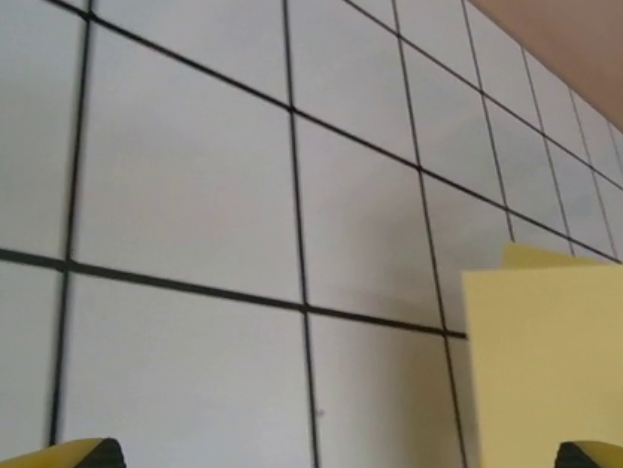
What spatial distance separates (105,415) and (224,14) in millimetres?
188

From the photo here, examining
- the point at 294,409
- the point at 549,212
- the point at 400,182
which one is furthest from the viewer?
the point at 549,212

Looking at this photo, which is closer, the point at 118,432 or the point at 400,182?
the point at 118,432

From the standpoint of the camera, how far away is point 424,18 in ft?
1.393

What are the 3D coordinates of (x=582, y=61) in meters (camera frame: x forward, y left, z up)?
(0.635, -0.295, 0.188)

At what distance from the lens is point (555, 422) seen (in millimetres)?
218

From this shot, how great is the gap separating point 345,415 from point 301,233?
8.1 cm

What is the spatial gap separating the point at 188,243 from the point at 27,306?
6.2 centimetres

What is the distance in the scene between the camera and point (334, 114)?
0.311m

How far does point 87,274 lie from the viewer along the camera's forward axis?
0.621ft

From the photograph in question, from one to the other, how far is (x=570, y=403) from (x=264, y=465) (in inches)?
4.65

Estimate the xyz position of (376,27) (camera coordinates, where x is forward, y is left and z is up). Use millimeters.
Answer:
(374, -41, 130)

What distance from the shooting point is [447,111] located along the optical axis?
40.2cm

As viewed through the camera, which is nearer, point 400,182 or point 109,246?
point 109,246

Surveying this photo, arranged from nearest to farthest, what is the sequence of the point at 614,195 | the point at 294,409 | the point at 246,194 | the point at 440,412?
1. the point at 294,409
2. the point at 246,194
3. the point at 440,412
4. the point at 614,195

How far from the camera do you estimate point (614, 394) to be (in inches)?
8.72

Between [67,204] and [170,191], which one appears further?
[170,191]

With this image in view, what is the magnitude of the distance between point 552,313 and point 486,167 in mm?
202

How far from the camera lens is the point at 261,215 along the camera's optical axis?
0.821 ft

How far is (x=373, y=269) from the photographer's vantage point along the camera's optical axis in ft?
0.949

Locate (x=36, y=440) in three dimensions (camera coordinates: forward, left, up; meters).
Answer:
(0.163, 0.076, -0.057)

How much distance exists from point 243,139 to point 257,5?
0.272 feet

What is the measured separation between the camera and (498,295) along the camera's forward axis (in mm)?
236
